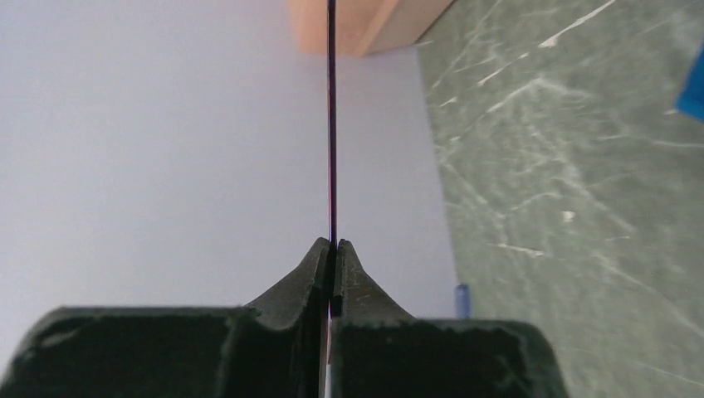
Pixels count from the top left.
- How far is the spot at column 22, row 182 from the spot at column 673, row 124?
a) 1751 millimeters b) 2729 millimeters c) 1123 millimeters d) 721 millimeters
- d
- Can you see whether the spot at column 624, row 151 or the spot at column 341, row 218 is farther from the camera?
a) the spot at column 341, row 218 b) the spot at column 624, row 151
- a
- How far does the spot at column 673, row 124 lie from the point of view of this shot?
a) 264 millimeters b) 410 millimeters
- a
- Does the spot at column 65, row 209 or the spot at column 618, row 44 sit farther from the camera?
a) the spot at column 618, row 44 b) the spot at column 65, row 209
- b
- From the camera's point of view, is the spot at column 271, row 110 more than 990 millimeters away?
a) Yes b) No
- b
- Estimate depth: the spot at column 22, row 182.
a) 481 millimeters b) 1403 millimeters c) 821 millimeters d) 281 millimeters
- a
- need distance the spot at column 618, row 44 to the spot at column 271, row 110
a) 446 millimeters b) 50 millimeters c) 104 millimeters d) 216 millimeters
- a
